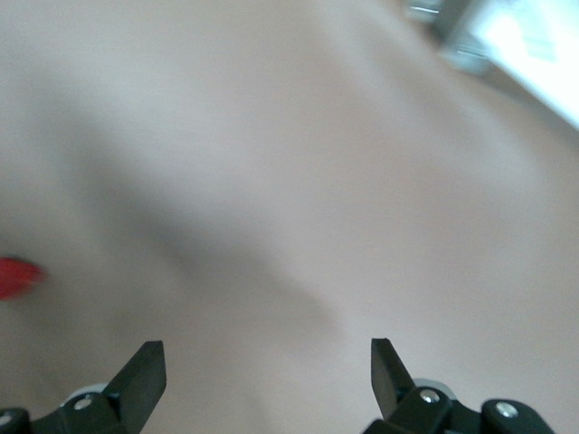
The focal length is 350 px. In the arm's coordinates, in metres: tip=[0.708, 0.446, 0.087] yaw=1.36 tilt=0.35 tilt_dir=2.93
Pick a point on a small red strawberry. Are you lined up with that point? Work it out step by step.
Small red strawberry: at (19, 275)
Where the gripper would land: (275, 331)
Error right in the image ≈ -0.175 m
Error up in the image ≈ 0.038 m
Image right, in the arm's axes = (cos(yaw), sin(yaw)) = (cos(1.36), sin(1.36)) = (0.209, 0.978)
Image up, in the arm's axes = (-sin(yaw), cos(yaw)) = (-0.978, 0.209)
Move = error right · image right + error up · image up = -0.175 · (0.209, 0.978) + 0.038 · (-0.978, 0.209) = (-0.074, -0.163) m
Goal = tip + move = (0.708, 0.446) + (-0.074, -0.163) = (0.634, 0.283) m
Distance to move = √((-0.074)² + (-0.163)²) = 0.179 m
Lined up (within 0.02 m)? 0.179 ≥ 0.02, so no
